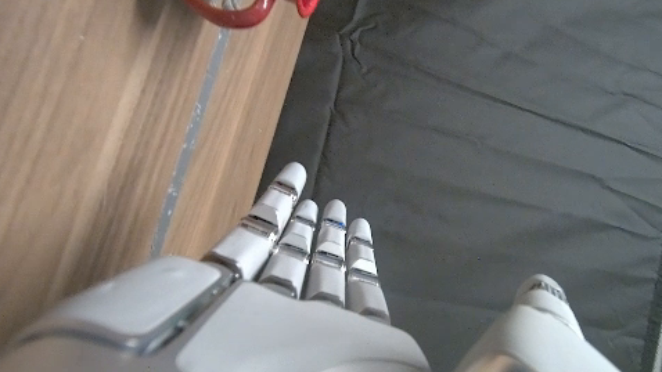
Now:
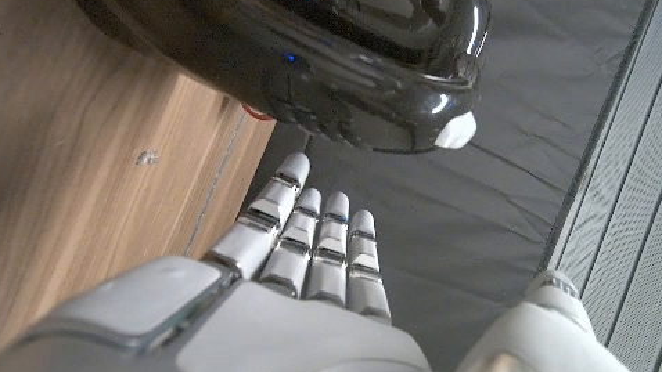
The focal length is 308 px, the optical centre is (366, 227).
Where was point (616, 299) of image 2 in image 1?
out of view
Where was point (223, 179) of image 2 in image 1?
[190, 200]
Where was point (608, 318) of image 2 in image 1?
out of view
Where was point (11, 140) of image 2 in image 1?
out of view
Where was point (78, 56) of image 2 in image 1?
out of view
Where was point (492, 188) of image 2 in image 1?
[579, 172]
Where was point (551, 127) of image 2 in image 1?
[644, 80]
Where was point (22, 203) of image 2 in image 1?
out of view
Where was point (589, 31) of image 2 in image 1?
out of view
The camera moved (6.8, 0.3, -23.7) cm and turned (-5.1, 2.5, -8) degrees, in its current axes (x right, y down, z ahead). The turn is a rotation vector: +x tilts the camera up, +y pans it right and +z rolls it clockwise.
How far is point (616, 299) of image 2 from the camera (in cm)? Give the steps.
In image 1: out of view, so can't triangulate
Depth by eye ≈ 138.9 cm
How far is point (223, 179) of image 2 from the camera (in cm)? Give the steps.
In image 1: (190, 200)
Lens distortion: small
Without the rotation = (190, 200) rotated by (5.1, -2.5, 8) degrees = (176, 145)
Parallax in x = 176 − 223 = -47 px
Pixels from centre = 176 − 366 = -190 px
Depth = (focal length × move right − pixels from centre × move ahead) / parallax = (308 × 6.8 − (-190) × (-23.7)) / (-47) = (2094.4 − 4503) / (-47) = -2408.6 / (-47) = 51.2 cm
